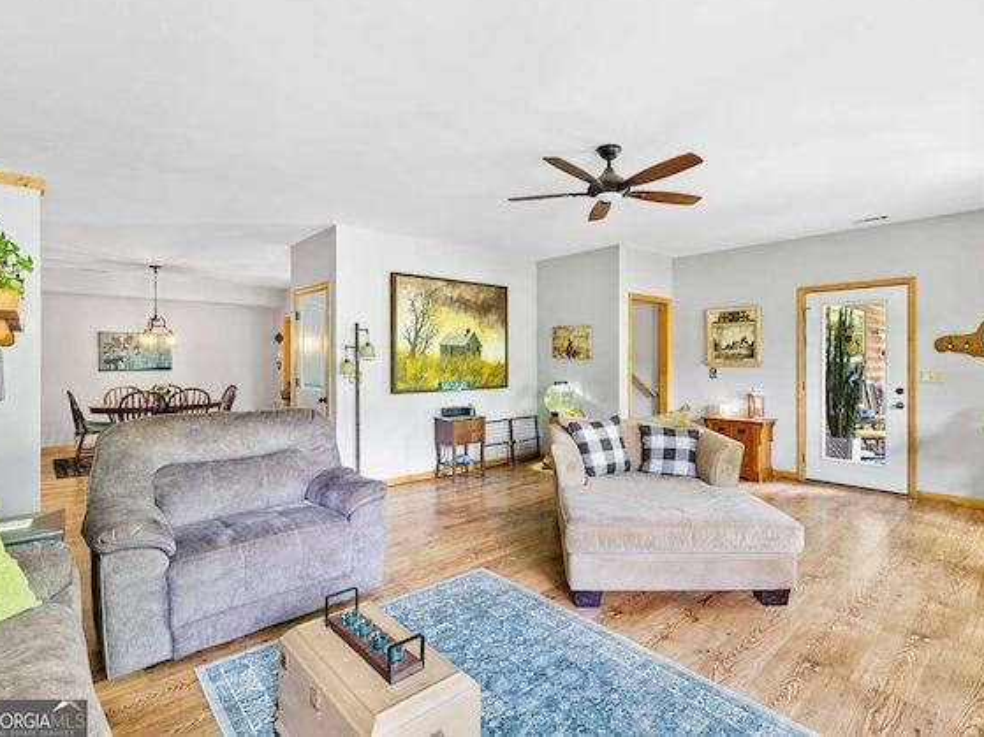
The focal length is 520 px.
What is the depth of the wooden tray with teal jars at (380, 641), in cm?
155.1
